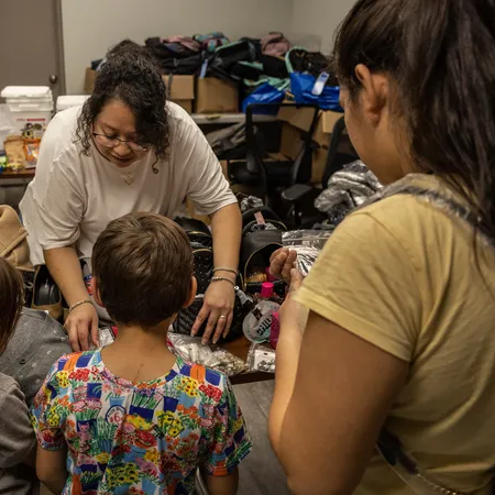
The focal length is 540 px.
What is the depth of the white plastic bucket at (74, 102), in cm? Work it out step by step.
Edges: (55, 104), (89, 95)
True span ≈ 20.6 cm
Span in the image = sqrt((89 - 55)^2 + (104 - 95)^2) = 35 px
Distance from the camera = focal length * true span / span in the image = 540 * 20.6 / 35 = 317.8 cm
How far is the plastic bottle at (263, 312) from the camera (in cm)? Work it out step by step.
Edges: (271, 282), (252, 343)
True span ≈ 18.3 cm
Span in the image = sqrt((271 - 252)^2 + (343 - 282)^2) = 64 px
Distance from the camera = focal length * true span / span in the image = 540 * 18.3 / 64 = 154.4 cm
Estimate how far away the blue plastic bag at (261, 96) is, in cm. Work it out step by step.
Edges: (243, 99), (284, 98)
True span ≈ 32.9 cm
Span in the image = sqrt((284 - 243)^2 + (99 - 98)^2) = 41 px
Distance from the camera = focal length * true span / span in the image = 540 * 32.9 / 41 = 433.3 cm
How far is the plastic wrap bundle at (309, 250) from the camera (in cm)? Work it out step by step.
Edges: (282, 234), (331, 234)
True span ≈ 17.5 cm
Span in the image = 331 - 282 = 49 px
Distance from the camera = focal length * true span / span in the image = 540 * 17.5 / 49 = 192.9 cm
